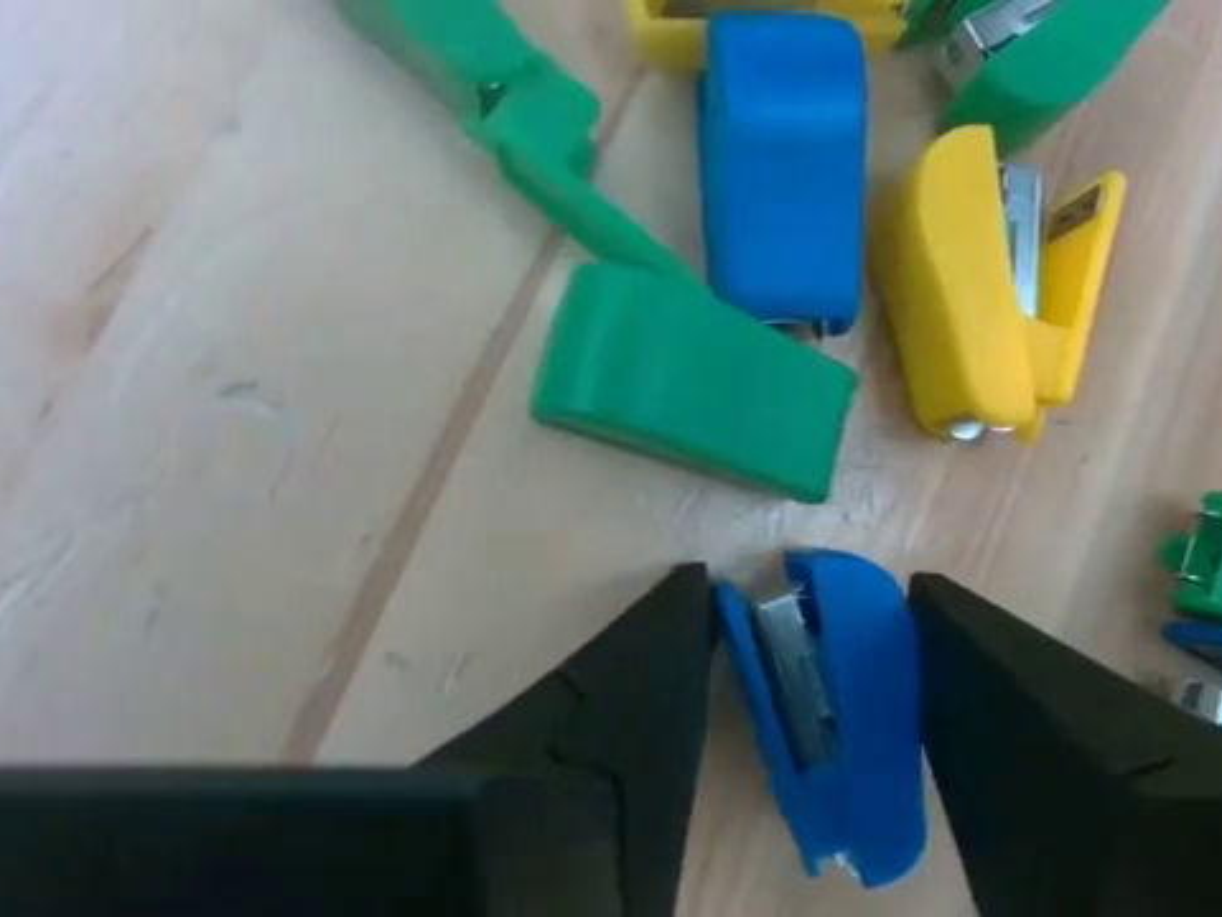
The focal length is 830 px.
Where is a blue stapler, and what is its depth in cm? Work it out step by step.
Location: (785, 77)
Edges: (701, 173), (864, 173)
Size in the image = 864 - 701 = 163 px
Physical size ≈ 1.9 cm
Distance = focal length * physical size / size in the image = 830 * 1.9 / 163 = 9.7 cm
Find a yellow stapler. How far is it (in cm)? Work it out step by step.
Location: (994, 347)
Edges: (938, 437), (1002, 193)
Size in the image = sqrt((1002 - 938)^2 + (437 - 193)^2) = 252 px
Physical size ≈ 3.2 cm
Distance = focal length * physical size / size in the image = 830 * 3.2 / 252 = 10.5 cm
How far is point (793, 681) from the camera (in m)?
0.097
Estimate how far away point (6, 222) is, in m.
0.096
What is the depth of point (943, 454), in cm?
11.8
